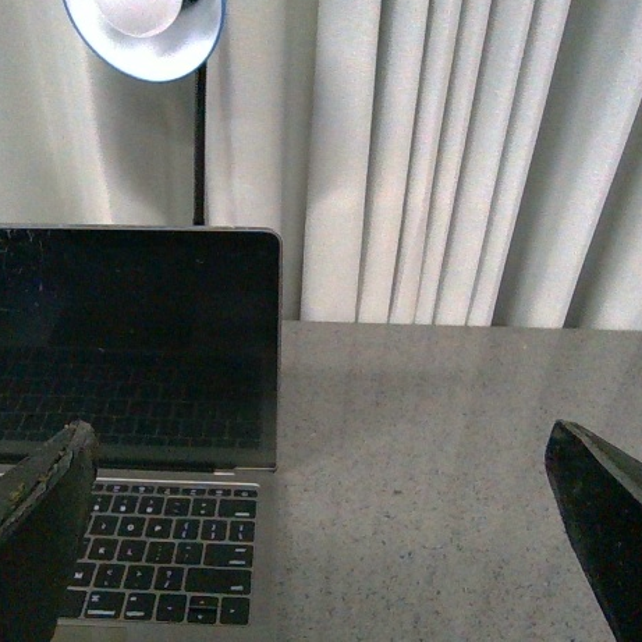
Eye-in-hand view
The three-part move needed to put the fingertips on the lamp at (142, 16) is 0.089m to the left, 0.059m up and 0.330m forward.
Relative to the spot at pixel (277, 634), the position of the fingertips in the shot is higher.
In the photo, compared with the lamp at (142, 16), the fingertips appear lower.
